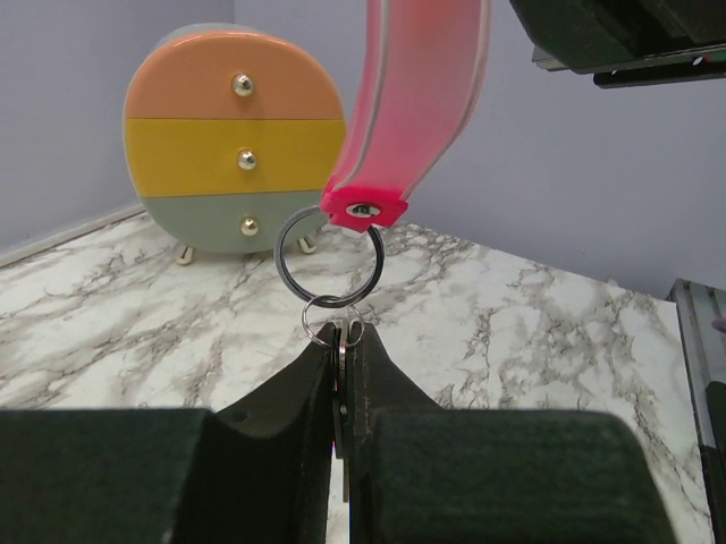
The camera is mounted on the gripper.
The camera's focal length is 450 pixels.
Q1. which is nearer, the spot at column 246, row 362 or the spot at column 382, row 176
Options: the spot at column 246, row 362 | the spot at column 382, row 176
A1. the spot at column 382, row 176

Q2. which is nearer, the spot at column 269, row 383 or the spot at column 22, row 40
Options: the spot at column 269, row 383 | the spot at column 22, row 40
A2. the spot at column 269, row 383

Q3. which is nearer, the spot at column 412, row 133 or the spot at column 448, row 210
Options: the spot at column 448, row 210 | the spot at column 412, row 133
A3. the spot at column 412, row 133

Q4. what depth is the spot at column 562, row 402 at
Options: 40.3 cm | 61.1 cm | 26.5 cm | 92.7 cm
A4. 40.3 cm

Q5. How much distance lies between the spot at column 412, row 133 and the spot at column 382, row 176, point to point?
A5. 1.1 cm

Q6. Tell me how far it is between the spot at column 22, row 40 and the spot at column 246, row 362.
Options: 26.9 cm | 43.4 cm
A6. 43.4 cm

